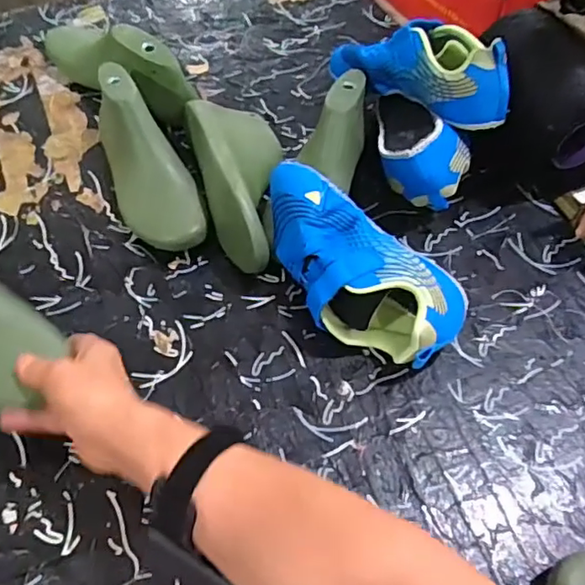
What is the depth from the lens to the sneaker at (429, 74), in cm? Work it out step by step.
Edge pixels: (332, 51), (509, 101)
True size across the view ≈ 19.5 cm
Apparent size = √((509 - 332)² + (101 - 51)²) = 184 px
Focal length ≈ 570 px
Depth = focal length · true size / apparent size = 570 · 19.5 / 184 = 60.4 cm
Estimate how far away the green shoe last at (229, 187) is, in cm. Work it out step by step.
Edge pixels: (207, 101), (253, 274)
True size across the view ≈ 18.4 cm
Apparent size = √((253 - 207)² + (274 - 101)²) = 179 px
Depth = focal length · true size / apparent size = 570 · 18.4 / 179 = 58.6 cm
